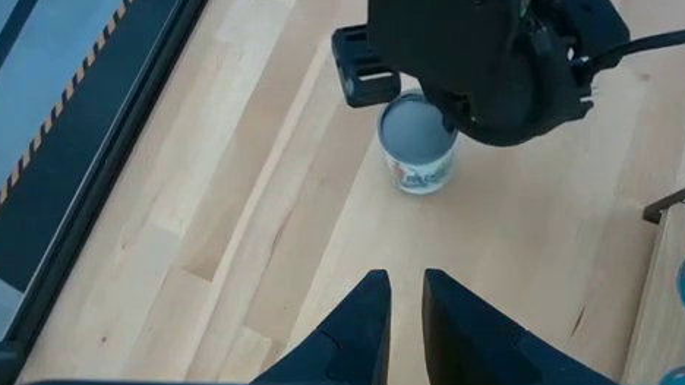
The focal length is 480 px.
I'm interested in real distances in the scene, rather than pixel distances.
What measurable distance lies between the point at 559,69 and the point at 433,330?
0.195 meters

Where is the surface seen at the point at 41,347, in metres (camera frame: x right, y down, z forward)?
(-0.303, 0.157, 0.479)

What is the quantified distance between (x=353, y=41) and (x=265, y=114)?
9.32 inches

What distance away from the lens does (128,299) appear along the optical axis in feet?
1.571

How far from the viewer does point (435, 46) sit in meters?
0.196

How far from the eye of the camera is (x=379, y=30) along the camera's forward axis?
202 millimetres

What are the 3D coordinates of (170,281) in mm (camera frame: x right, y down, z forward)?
(-172, 90, 477)

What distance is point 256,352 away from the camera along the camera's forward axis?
447 millimetres

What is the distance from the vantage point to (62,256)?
1.606 feet

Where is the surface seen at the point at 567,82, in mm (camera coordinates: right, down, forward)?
(115, -56, 239)

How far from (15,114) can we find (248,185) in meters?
1.529

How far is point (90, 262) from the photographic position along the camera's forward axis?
494 mm

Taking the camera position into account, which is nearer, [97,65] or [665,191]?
[665,191]

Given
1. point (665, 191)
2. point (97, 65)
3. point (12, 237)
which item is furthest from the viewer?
point (97, 65)

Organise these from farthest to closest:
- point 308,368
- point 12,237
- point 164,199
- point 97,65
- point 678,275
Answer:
point 97,65
point 12,237
point 164,199
point 678,275
point 308,368

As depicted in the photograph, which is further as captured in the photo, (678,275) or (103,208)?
(103,208)

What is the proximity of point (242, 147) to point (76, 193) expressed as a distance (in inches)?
7.09

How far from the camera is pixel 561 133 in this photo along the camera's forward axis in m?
0.456

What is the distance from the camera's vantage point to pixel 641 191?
43.1cm

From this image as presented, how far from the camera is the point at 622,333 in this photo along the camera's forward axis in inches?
15.83

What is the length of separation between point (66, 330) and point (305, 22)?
406 mm

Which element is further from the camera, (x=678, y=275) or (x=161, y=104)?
(x=161, y=104)

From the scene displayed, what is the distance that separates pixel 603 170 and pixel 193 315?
419 mm
